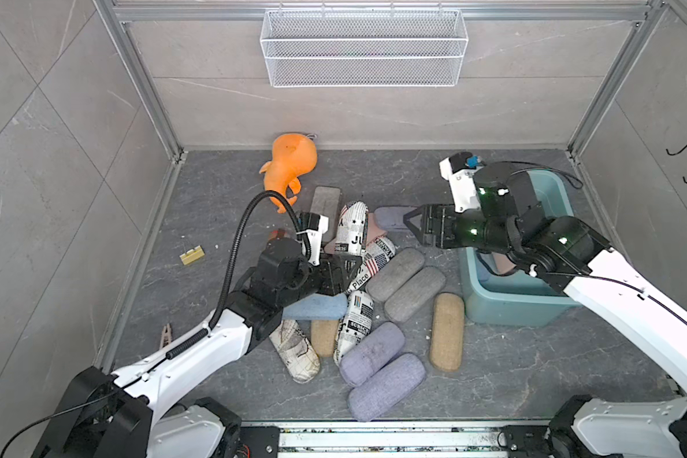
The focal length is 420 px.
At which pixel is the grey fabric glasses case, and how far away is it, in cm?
(421, 288), 91.6 cm
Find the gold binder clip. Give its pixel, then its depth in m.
(190, 256), 0.988 m
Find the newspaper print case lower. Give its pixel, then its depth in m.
(358, 322), 0.861 m
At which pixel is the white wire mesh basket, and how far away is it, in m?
(300, 52), 0.901 m
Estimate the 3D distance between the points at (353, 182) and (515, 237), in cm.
66.4
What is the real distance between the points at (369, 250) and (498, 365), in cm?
35.6
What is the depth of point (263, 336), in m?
0.620
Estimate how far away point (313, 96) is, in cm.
113.6
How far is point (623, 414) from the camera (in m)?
0.572
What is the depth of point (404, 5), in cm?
92.2
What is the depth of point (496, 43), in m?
1.015
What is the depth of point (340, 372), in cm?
77.7
